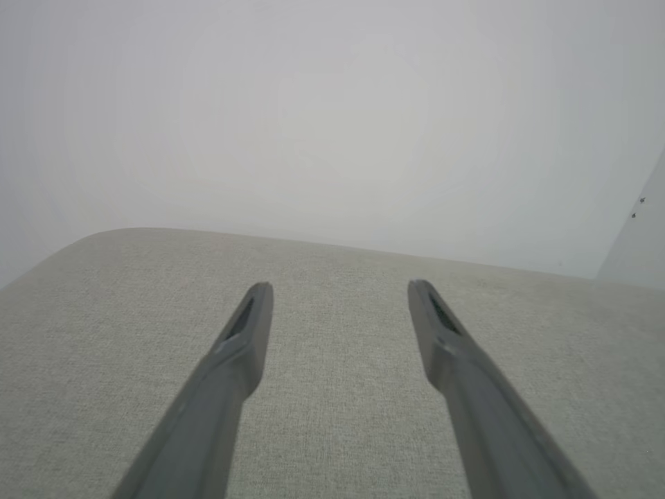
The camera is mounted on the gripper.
Operator: Can you tell how far the spot at pixel x=616, y=305 is from the camera?
(1) 776 millimetres
(2) 460 millimetres
Robot: (2)
Operator: Can you tell how far the spot at pixel x=607, y=457 is from the camera?
(1) 603 millimetres
(2) 250 millimetres
(3) 388 millimetres
Robot: (2)
Operator: Can you tell how far the spot at pixel x=634, y=302 is from the camera?
(1) 481 millimetres
(2) 3013 millimetres
(3) 887 millimetres
(4) 1635 millimetres
Robot: (1)
Operator: Can you tell how far the spot at pixel x=533, y=383 is from the camera?
(1) 616 millimetres
(2) 304 millimetres
Robot: (2)
Operator: Can you tell how far the spot at pixel x=44, y=102 is from the camera?
(1) 293 millimetres
(2) 576 millimetres
Robot: (2)
Operator: Can you tell how far the spot at pixel x=273, y=387 is from the camera?
(1) 271 millimetres
(2) 147 millimetres
(3) 501 millimetres
(4) 79 millimetres
Robot: (1)
Operator: If I'm looking through this camera, how far away is the spot at pixel x=631, y=323?
(1) 107 millimetres
(2) 54 millimetres
(3) 212 millimetres
(4) 421 millimetres
Robot: (4)
